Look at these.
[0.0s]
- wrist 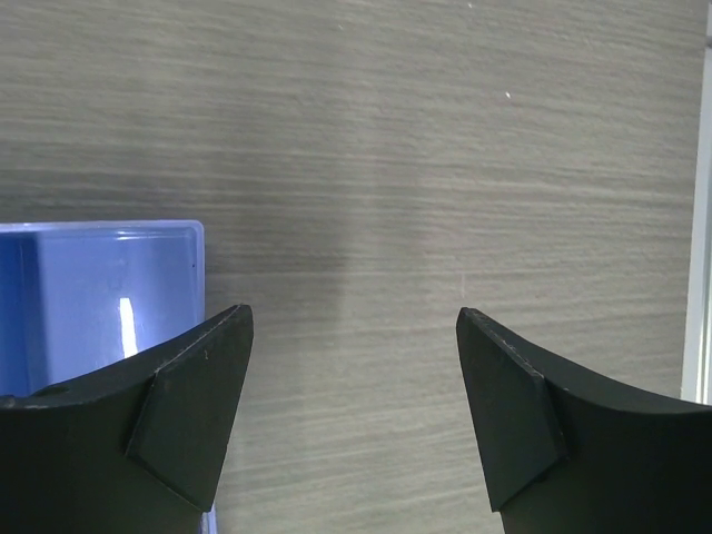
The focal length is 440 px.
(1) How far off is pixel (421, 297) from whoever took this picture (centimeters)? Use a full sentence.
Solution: The camera sees pixel (421, 297) at a depth of 23.4 cm.
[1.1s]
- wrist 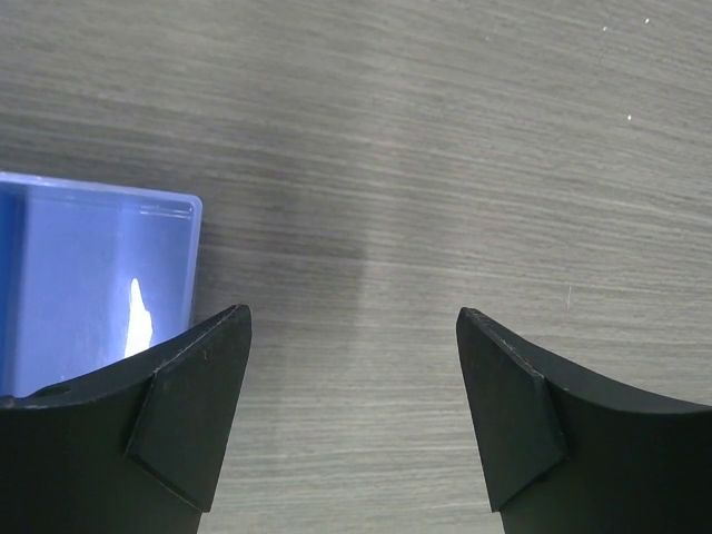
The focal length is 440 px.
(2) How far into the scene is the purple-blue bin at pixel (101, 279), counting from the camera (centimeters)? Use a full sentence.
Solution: The distance between the lens and the purple-blue bin at pixel (101, 279) is 18.1 cm.
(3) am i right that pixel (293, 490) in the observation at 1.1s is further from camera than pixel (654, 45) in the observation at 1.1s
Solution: no
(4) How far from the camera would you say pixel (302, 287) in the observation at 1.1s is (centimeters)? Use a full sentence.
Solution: Measured from the camera, pixel (302, 287) in the observation at 1.1s is 20.5 cm away.
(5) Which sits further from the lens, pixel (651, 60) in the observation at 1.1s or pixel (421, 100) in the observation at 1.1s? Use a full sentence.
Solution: Of pixel (421, 100) in the observation at 1.1s and pixel (651, 60) in the observation at 1.1s, the camera is farther from pixel (651, 60) in the observation at 1.1s.
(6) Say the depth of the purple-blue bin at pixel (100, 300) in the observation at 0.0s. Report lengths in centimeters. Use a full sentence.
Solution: The estimated depth of the purple-blue bin at pixel (100, 300) in the observation at 0.0s from the camera is 18.1 cm.
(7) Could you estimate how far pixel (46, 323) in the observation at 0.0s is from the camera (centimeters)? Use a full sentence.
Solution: From where the picture was taken, pixel (46, 323) in the observation at 0.0s is about 17.5 cm away.
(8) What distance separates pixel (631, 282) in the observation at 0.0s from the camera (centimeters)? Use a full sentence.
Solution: The z-distance from the camera to pixel (631, 282) in the observation at 0.0s is 27.9 cm.
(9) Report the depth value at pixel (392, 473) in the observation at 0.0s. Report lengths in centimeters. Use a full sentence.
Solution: Seen from the camera, pixel (392, 473) in the observation at 0.0s lies at a depth of 23.5 cm.
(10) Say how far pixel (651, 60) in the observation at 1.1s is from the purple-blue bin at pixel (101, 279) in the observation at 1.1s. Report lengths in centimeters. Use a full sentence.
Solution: Pixel (651, 60) in the observation at 1.1s and the purple-blue bin at pixel (101, 279) in the observation at 1.1s are 31.4 cm apart.
